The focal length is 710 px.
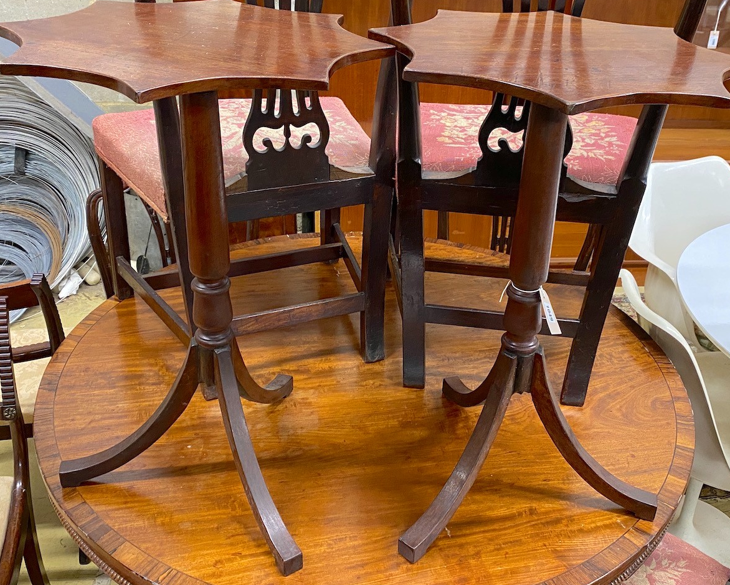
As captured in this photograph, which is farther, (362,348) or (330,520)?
(362,348)

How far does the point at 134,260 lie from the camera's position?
2.88 meters

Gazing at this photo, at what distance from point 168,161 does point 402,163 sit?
1.26 feet

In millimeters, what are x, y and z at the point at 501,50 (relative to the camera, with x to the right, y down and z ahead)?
(180, -321, 940)

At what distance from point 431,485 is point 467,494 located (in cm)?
5

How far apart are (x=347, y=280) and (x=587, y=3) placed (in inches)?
63.8

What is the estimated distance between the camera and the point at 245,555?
0.92 meters

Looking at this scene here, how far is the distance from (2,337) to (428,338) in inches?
30.9

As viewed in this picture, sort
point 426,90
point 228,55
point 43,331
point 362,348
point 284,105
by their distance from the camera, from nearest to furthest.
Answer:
point 228,55, point 284,105, point 362,348, point 43,331, point 426,90

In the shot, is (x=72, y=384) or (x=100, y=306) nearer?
(x=72, y=384)

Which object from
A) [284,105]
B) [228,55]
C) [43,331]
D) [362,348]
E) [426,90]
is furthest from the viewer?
[426,90]

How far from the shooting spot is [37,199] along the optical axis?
269 cm

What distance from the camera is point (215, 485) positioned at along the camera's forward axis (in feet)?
3.41

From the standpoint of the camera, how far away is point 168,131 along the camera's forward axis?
107 centimetres

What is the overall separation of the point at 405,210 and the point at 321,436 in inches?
16.2

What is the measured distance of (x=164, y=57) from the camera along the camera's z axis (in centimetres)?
84

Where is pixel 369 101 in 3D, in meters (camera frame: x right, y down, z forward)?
(0.01, -0.69, 2.53)

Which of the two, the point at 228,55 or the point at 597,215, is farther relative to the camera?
the point at 597,215

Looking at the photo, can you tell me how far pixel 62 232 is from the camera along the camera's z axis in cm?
269

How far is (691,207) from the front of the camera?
2.03 metres

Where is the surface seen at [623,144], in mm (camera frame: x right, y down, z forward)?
(513, -294, 1409)

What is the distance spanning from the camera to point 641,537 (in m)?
0.98

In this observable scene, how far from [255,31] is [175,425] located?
2.09 ft
